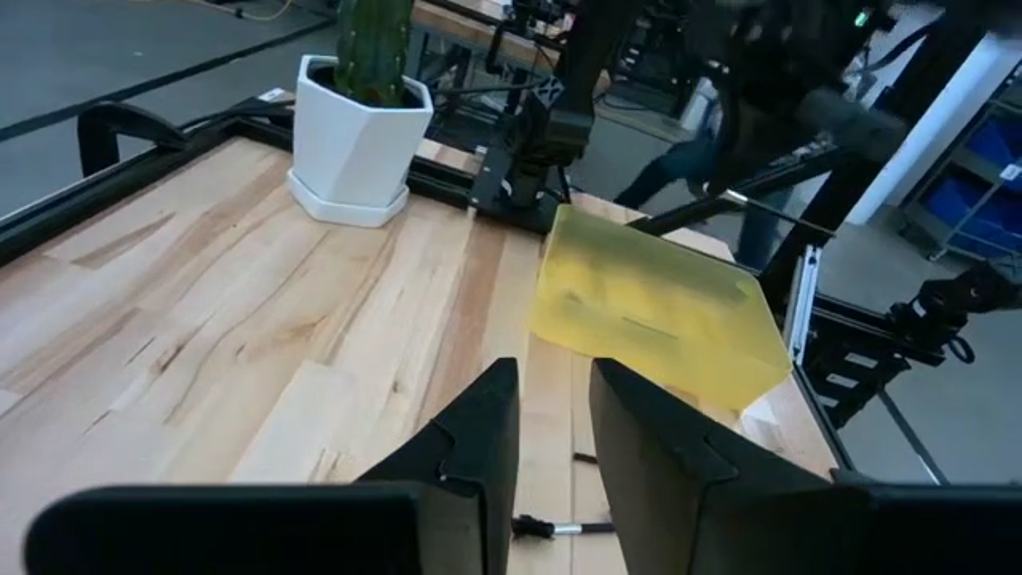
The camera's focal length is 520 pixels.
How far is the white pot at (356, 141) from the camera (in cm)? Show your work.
True size ≈ 11.7 cm
Edge pixels: (294, 130), (410, 159)
Size in the image = √((410 - 294)² + (159 - 130)²) = 120 px
Depth = focal length · true size / size in the image = 520 · 11.7 / 120 = 50.7 cm
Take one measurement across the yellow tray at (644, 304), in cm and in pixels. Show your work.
True size ≈ 27.0 cm
Edge pixels: (542, 267), (788, 360)
Size in the image = √((788 - 542)² + (360 - 267)²) = 263 px
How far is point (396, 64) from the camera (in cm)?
50.8
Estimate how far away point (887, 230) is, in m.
4.184
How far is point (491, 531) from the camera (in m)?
0.062
